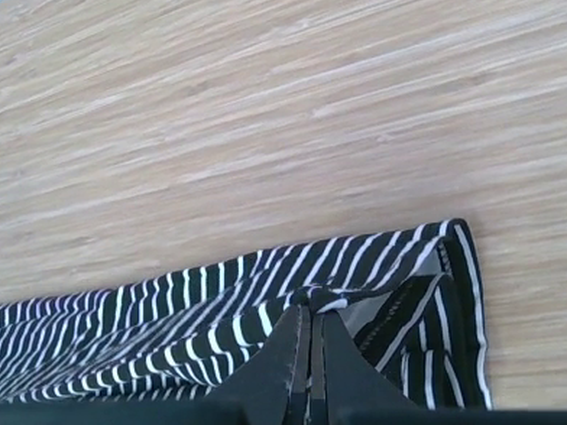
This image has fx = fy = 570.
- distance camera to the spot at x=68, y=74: 0.383 meters.
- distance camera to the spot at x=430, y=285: 0.225 meters.
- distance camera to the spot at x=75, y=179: 0.360 meters.
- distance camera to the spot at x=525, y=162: 0.232 meters.
